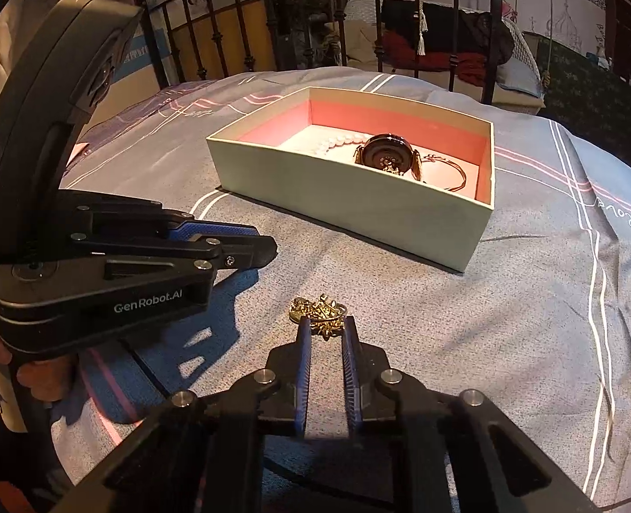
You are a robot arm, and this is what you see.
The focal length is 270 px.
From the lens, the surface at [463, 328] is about 11.4 cm away.
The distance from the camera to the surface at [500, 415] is 5.4 cm.
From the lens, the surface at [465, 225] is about 12.0 cm away.
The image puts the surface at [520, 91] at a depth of 81.2 cm.
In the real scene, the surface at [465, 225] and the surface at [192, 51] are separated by 114.3 cm, point to point.
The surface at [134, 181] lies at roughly 25.4 cm from the camera.
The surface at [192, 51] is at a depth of 74.2 cm.
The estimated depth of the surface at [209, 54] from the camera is 74.7 cm.
